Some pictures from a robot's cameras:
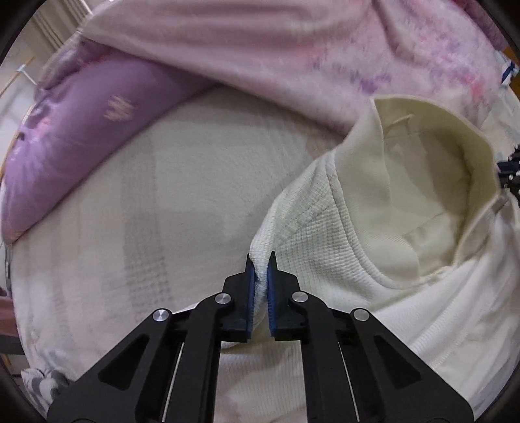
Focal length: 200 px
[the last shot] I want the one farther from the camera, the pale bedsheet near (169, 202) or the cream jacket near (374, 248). the pale bedsheet
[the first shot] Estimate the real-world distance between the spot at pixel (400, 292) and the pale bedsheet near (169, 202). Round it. 22 cm
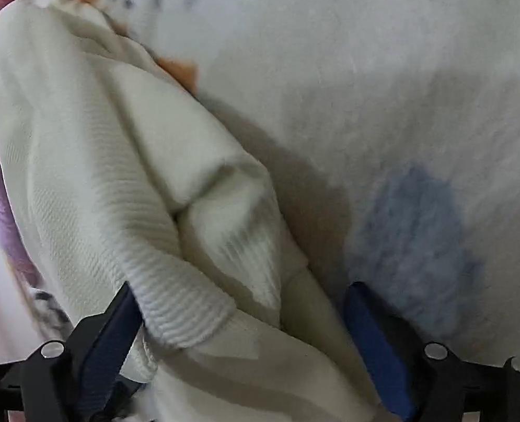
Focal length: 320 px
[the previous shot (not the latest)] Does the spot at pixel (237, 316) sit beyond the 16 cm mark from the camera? no
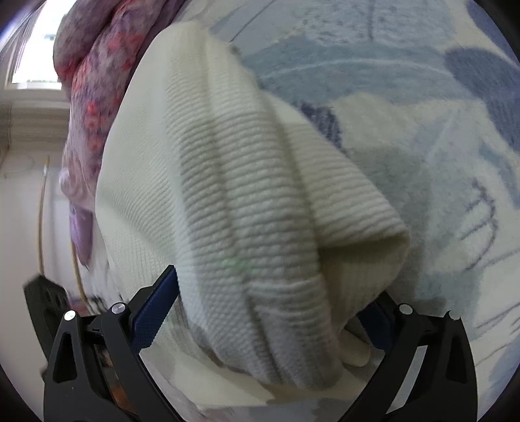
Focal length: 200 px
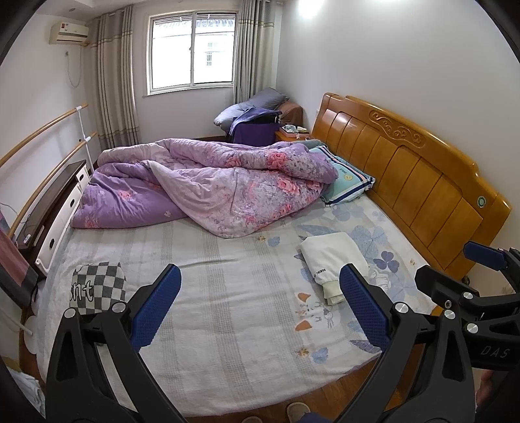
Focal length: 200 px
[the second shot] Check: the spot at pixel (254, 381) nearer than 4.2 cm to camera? no
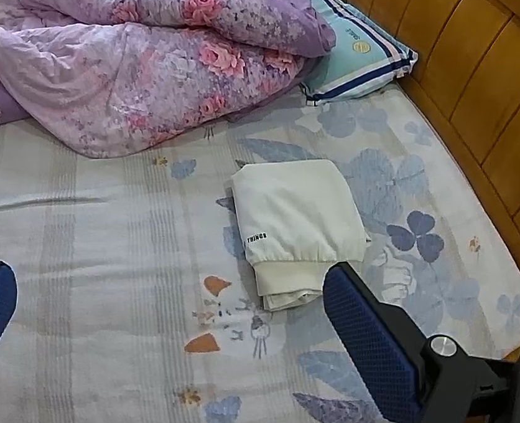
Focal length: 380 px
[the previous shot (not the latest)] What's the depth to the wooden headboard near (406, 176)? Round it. 89 cm
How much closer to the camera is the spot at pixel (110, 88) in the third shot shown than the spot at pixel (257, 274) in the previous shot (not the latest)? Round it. 45 cm
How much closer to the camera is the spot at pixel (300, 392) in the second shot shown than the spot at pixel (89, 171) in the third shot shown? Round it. 33 cm
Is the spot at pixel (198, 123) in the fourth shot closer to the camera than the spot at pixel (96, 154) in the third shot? no
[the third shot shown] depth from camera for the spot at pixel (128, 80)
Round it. 34 cm
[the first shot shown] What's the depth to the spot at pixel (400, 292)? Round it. 12 cm
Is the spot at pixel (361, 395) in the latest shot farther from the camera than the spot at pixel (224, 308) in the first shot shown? yes
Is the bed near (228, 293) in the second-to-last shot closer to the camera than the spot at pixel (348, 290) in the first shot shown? no
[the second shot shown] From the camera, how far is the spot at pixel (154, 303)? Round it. 9 cm
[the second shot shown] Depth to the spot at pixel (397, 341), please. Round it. 7 cm
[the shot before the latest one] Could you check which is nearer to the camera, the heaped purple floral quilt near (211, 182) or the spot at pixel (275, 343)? the spot at pixel (275, 343)
